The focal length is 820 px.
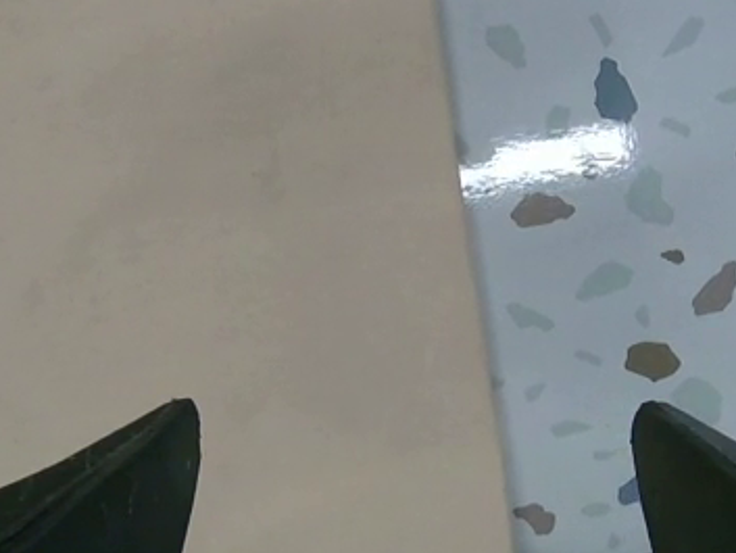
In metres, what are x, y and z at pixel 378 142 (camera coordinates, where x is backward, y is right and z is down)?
(-0.265, 0.004, -0.042)

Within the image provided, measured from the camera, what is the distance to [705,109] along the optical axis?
262mm

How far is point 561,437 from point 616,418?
2.2 cm

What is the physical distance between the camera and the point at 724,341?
29.3cm

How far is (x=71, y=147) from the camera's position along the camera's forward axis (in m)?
0.266

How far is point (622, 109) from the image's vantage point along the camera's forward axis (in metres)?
0.263

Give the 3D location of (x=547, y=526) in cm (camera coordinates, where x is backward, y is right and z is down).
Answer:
(-32.4, 7.3, 10.2)

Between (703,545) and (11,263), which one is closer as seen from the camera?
(703,545)

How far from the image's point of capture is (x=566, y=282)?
28.5cm

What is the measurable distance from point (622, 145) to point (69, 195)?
0.590 feet

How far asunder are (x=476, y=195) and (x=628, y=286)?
0.213 feet

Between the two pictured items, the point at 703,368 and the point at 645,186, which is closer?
the point at 645,186

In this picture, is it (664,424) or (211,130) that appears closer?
(664,424)

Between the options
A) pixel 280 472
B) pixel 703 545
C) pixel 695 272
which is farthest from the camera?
pixel 280 472

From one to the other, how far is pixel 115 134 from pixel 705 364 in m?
0.221

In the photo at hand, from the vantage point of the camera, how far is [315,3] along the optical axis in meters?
0.250

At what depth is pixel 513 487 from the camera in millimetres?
316

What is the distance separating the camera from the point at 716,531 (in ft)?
0.339

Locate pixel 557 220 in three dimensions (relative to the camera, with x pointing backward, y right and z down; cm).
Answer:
(-27.7, 6.5, -1.9)

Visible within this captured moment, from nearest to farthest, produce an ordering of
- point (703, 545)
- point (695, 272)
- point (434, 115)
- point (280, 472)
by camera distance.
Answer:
point (703, 545)
point (434, 115)
point (695, 272)
point (280, 472)

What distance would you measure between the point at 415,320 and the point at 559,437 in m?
0.076

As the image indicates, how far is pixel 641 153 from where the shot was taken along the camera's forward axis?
10.55 inches

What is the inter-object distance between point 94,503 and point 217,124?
0.584 ft
